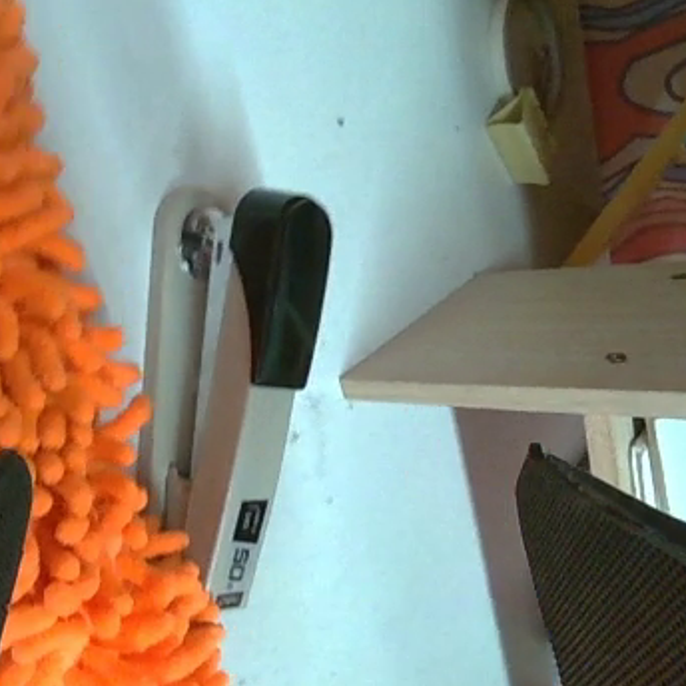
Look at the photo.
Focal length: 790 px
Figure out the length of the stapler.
around 13.3 centimetres

